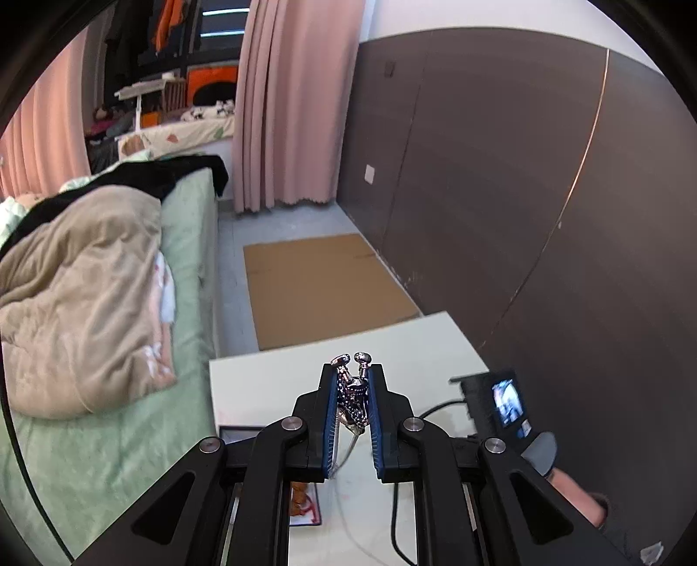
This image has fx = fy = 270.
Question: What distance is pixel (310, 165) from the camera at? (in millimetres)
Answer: ~1508 millimetres

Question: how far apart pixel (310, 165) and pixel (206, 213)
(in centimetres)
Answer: ~95 centimetres

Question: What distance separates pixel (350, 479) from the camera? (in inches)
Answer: ~11 inches

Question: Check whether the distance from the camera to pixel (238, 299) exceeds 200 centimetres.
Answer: nope

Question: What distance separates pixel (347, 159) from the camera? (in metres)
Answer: ~1.55 metres

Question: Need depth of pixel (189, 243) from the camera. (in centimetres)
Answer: ~59 centimetres

